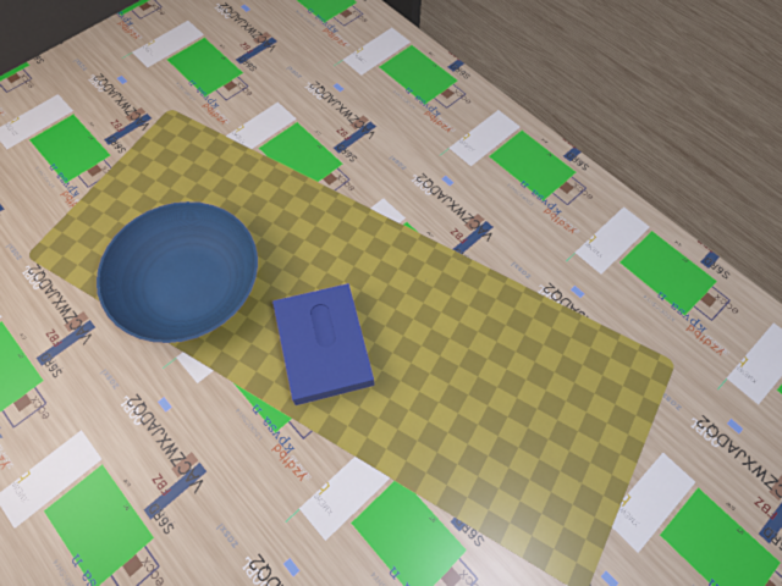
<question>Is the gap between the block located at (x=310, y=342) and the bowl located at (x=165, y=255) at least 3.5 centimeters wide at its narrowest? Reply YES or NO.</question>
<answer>NO.</answer>
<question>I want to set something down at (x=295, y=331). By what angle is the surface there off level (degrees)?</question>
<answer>0 degrees.</answer>
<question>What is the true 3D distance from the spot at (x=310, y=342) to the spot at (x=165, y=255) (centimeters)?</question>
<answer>19.6 centimeters.</answer>
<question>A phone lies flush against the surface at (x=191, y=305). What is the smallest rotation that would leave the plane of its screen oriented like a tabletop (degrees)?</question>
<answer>0 degrees.</answer>
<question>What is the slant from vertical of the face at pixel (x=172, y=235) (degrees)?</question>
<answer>55 degrees.</answer>
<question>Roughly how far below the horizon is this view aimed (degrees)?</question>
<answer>65 degrees.</answer>
